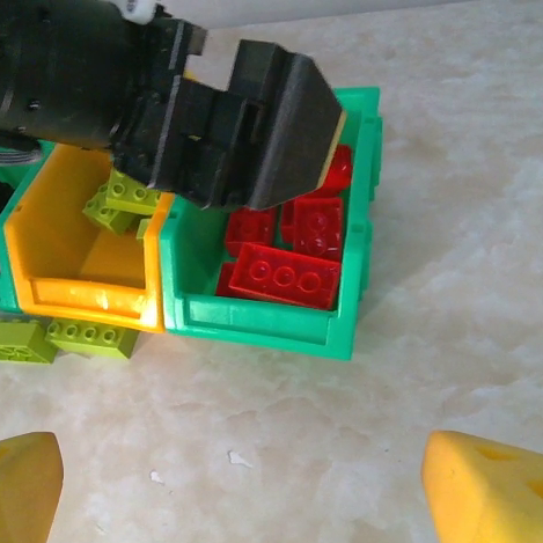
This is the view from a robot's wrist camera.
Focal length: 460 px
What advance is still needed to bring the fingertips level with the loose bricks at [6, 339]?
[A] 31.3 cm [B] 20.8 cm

B

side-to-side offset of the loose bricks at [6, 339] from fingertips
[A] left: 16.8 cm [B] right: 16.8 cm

A

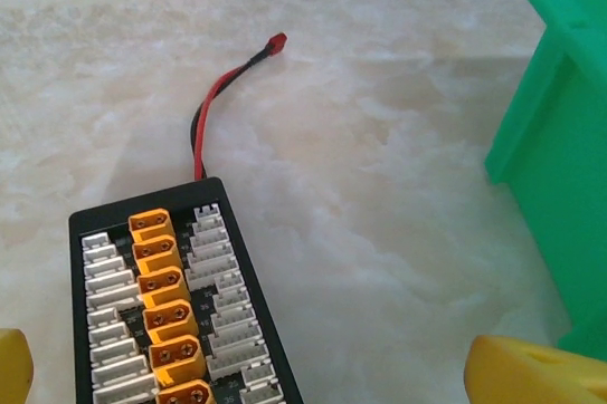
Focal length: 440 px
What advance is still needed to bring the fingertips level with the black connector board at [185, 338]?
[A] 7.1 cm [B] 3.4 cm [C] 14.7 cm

B

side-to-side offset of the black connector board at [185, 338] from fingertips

Left: 1.9 cm

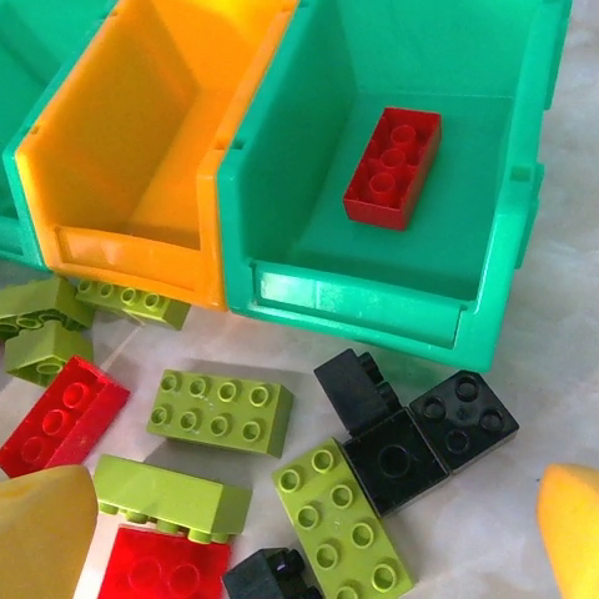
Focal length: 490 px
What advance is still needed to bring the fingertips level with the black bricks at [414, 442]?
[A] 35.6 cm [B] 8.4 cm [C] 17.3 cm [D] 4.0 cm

B

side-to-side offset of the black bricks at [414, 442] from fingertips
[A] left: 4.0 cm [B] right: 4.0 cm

B

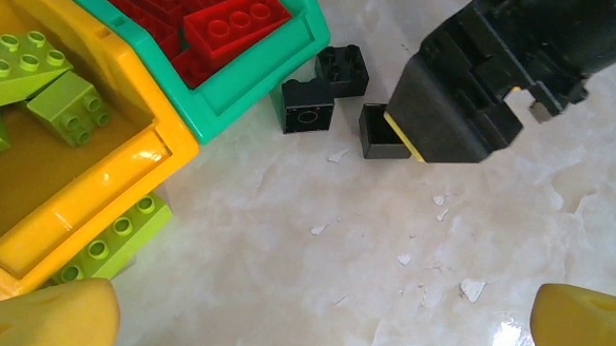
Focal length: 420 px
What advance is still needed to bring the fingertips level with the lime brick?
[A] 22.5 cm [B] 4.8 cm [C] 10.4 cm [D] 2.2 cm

C

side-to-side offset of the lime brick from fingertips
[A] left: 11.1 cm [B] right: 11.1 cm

A

